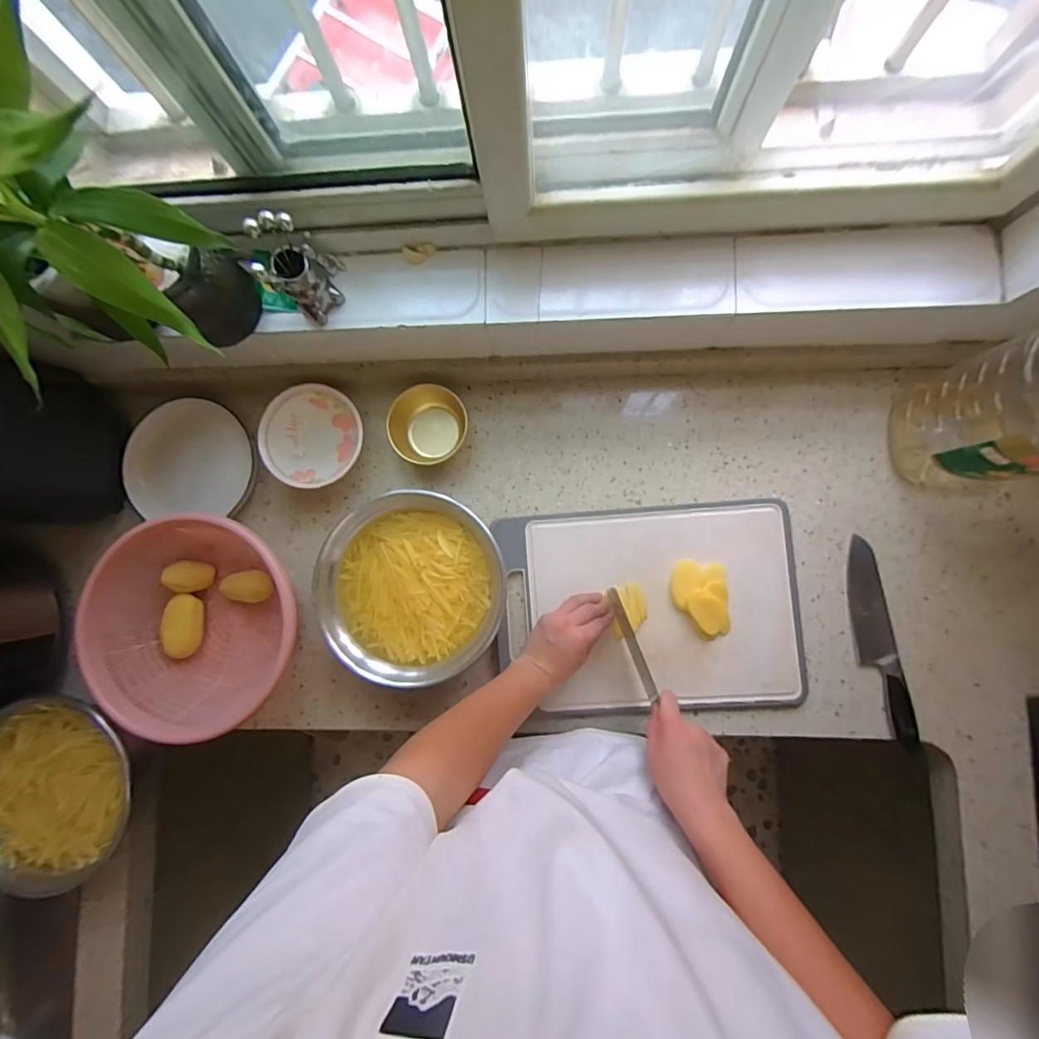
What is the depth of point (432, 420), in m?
0.68
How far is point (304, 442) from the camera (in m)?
0.67
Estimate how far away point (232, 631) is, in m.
0.59
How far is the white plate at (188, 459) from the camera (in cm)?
72.1
